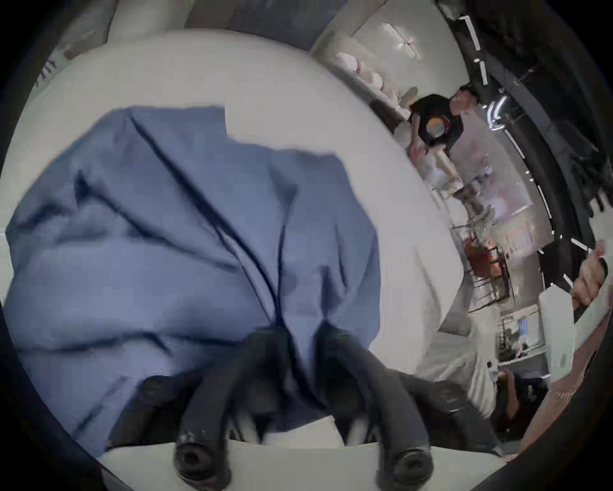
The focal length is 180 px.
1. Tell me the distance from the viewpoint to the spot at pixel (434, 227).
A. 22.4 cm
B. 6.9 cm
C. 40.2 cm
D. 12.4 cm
C
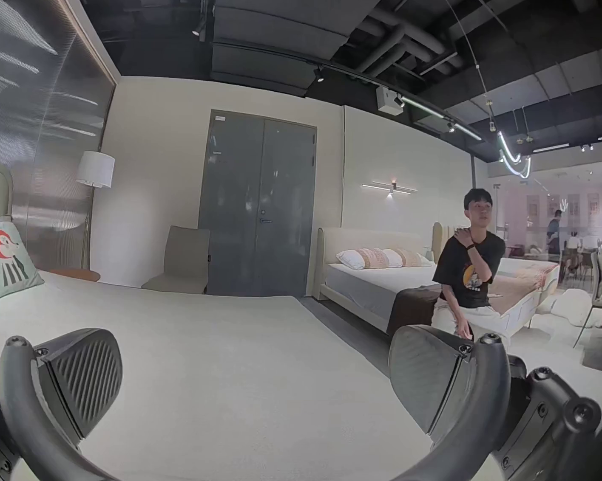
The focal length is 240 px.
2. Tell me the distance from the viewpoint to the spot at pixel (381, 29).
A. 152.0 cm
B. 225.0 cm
B
